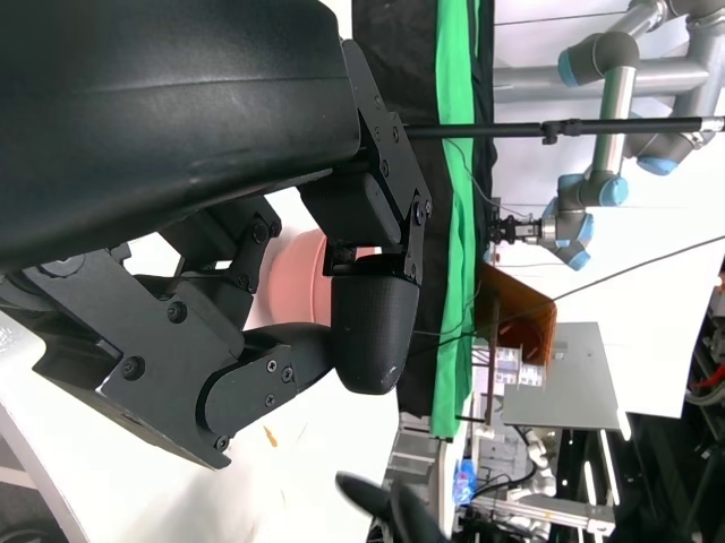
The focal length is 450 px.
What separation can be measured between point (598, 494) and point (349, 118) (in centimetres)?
557.1

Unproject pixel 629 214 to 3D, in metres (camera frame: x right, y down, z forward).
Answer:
(1.081, -0.238, 1.849)

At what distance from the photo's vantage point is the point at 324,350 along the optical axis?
0.13 m

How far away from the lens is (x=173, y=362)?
0.284 ft

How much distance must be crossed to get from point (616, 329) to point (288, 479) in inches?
80.95

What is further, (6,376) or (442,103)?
(442,103)

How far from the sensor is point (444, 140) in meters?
0.85

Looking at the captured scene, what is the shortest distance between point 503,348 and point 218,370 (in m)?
1.06

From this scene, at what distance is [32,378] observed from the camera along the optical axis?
19.2 cm

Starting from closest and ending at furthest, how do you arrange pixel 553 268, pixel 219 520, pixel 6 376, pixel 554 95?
1. pixel 6 376
2. pixel 219 520
3. pixel 554 95
4. pixel 553 268

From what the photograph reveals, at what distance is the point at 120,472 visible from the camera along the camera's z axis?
0.789ft

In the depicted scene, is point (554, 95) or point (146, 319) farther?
point (554, 95)

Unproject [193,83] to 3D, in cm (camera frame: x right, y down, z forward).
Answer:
(-2.4, -2.6, 6.2)

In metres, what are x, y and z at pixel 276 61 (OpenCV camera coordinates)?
(-0.015, -0.035, 0.074)

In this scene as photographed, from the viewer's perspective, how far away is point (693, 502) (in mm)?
3877

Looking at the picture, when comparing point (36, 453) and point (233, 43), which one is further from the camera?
point (36, 453)

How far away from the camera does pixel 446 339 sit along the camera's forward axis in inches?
40.32

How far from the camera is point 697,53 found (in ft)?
4.51

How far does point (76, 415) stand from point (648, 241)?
2.13 metres

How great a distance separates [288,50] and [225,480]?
0.34m

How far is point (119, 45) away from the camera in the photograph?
5.5 centimetres

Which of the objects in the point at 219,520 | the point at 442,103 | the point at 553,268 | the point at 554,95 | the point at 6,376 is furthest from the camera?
the point at 553,268

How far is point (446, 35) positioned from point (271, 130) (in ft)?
2.56
